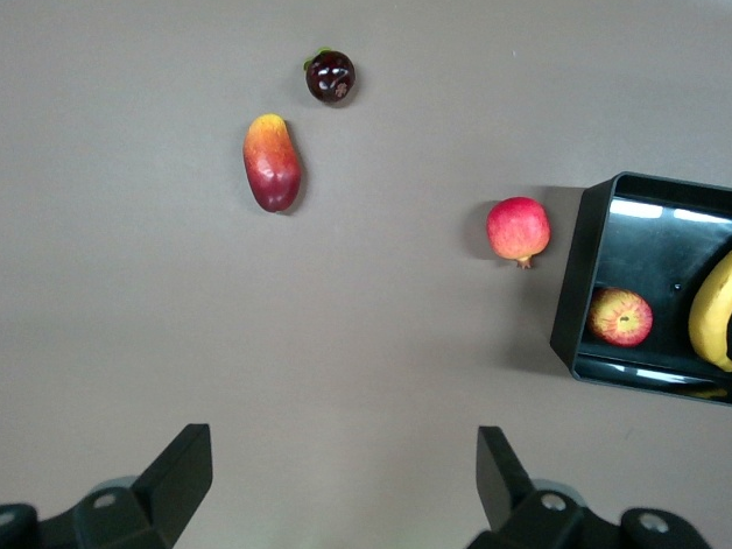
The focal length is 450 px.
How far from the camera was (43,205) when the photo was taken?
2.072ft

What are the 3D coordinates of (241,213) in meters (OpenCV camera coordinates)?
(-0.169, -0.082, 0.618)

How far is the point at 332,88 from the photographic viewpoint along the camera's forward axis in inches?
21.55

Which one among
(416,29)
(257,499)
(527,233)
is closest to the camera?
(527,233)

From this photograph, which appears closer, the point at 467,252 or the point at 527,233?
the point at 527,233

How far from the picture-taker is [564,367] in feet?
2.023

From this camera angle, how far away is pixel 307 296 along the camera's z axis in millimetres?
626

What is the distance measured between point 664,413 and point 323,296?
0.502 m

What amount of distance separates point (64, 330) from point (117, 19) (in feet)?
1.423

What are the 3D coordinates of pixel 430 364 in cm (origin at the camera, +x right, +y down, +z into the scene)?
(9.0, 12.5, 62.7)

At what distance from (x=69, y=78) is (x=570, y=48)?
658 millimetres

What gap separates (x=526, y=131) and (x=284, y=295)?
0.388 meters

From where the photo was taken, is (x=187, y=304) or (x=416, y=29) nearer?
(x=416, y=29)

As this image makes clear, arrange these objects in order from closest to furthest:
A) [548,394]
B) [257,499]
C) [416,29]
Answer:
1. [416,29]
2. [548,394]
3. [257,499]

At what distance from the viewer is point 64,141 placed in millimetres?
619

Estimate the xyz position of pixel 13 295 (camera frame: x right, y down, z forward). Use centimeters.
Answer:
(-50.7, 3.0, 65.0)

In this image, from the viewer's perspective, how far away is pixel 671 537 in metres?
0.090

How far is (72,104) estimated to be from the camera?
0.612m

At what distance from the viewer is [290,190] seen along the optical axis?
56.8 cm

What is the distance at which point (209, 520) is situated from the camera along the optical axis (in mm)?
676

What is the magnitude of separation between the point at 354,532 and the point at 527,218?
513 mm

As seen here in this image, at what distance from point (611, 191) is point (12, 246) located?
0.785 metres
